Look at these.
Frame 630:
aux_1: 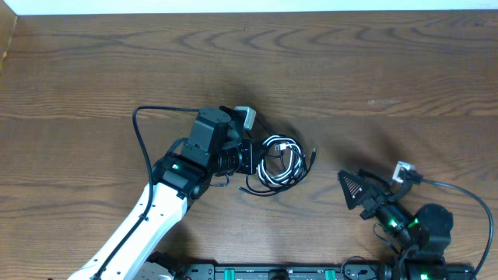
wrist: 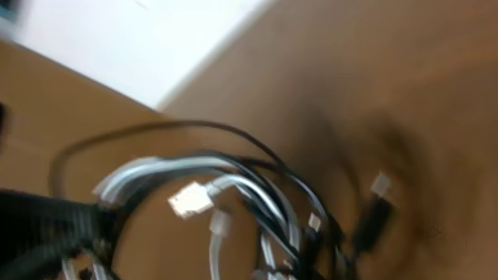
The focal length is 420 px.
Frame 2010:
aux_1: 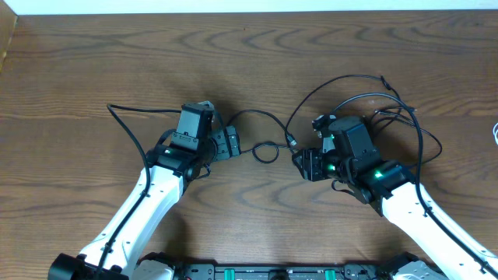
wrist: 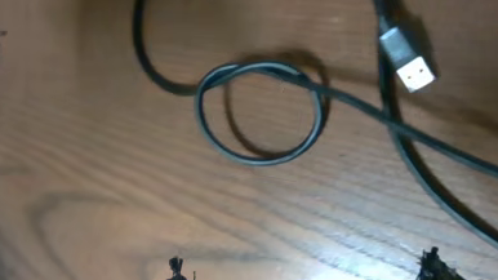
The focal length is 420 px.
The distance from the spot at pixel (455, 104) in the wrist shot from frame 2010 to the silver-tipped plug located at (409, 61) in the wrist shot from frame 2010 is 29 mm.
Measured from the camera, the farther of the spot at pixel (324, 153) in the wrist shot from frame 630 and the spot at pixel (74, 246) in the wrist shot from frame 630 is the spot at pixel (324, 153) in the wrist shot from frame 630.
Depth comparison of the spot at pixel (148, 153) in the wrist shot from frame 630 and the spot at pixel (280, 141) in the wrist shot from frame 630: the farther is the spot at pixel (148, 153) in the wrist shot from frame 630.
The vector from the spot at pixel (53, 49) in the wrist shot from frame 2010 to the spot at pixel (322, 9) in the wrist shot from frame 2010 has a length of 219 mm.
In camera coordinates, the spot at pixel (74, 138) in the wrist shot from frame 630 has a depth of 1023 mm.
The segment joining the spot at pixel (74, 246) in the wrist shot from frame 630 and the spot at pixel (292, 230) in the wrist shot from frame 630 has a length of 123 mm.
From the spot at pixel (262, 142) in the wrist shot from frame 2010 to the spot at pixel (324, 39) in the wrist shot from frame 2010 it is 64 mm.
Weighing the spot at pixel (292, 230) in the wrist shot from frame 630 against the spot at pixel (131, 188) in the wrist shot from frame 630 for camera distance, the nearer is the spot at pixel (292, 230) in the wrist shot from frame 630.
